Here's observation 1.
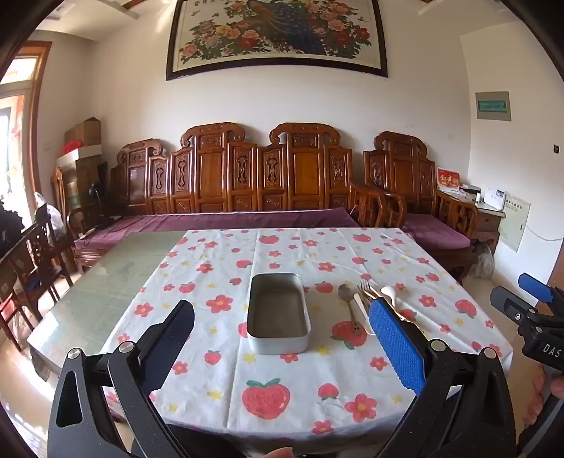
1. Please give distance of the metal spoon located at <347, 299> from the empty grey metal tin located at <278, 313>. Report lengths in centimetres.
18.4 cm
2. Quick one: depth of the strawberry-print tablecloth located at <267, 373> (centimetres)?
34.4 cm
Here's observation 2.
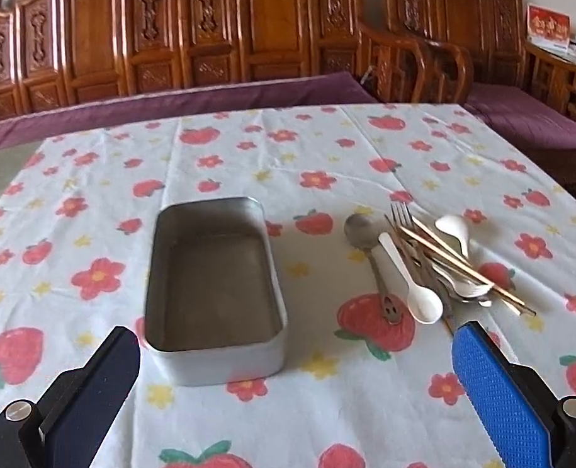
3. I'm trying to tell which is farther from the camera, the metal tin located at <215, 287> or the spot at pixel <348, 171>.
the spot at pixel <348, 171>
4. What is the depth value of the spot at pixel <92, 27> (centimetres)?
120.6 cm
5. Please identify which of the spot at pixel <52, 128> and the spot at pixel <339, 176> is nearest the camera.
the spot at pixel <339, 176>
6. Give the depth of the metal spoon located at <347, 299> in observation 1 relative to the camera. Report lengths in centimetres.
53.0 cm
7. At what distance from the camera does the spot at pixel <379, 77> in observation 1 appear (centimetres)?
126.9 cm
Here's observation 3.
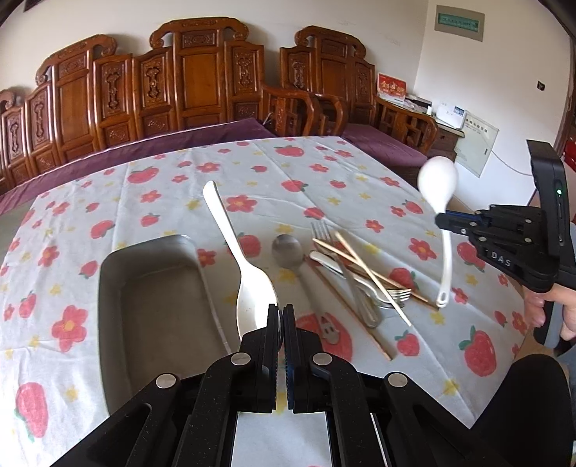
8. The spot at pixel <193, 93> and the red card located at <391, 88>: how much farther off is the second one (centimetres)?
41.6 cm
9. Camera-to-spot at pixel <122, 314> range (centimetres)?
23.1 cm
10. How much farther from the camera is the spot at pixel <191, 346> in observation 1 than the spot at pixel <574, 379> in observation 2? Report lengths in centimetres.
9.5 cm
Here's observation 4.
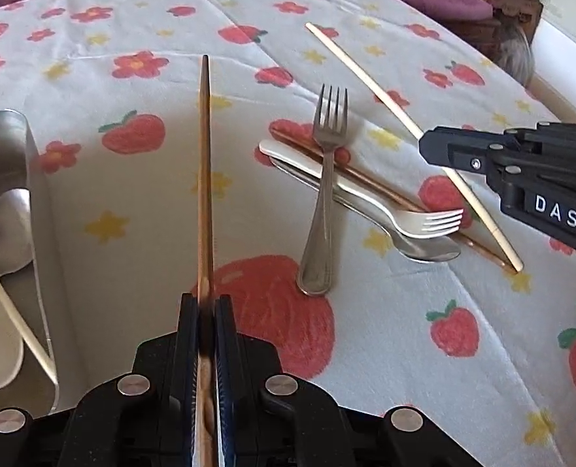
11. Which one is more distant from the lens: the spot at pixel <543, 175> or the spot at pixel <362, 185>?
the spot at pixel <362, 185>
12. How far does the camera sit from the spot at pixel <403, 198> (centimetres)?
27.5 cm
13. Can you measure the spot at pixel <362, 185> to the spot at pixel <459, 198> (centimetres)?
8.1 cm
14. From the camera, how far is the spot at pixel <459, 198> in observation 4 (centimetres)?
29.0 cm
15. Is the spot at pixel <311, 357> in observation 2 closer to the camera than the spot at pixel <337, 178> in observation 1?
yes
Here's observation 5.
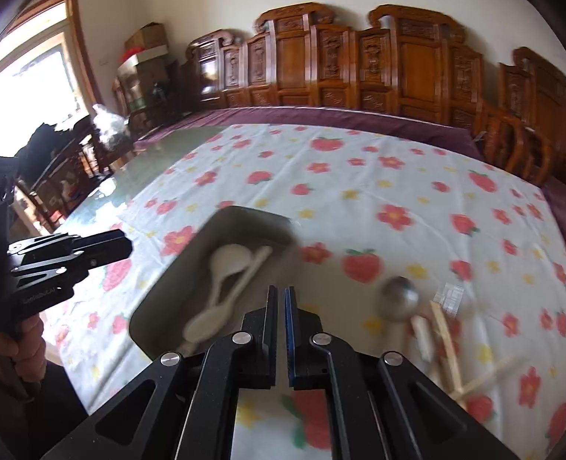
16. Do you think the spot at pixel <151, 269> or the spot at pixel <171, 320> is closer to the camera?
the spot at pixel <171, 320>
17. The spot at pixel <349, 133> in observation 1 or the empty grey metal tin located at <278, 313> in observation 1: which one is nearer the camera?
the empty grey metal tin located at <278, 313> in observation 1
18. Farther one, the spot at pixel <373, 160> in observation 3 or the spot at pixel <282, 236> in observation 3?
the spot at pixel <373, 160> in observation 3
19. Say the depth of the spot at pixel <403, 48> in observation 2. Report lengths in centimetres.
101.1 cm
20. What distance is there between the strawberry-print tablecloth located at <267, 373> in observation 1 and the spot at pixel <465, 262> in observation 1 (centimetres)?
152.6 cm
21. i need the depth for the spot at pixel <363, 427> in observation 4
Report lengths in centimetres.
7.5 cm
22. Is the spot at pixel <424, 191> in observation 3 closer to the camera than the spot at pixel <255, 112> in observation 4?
yes
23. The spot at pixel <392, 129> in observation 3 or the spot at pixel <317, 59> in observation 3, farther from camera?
the spot at pixel <392, 129> in observation 3
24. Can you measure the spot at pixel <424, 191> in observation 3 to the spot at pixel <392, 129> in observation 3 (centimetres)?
141.5 cm
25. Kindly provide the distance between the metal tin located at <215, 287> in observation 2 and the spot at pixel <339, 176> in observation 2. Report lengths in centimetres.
28.5 cm
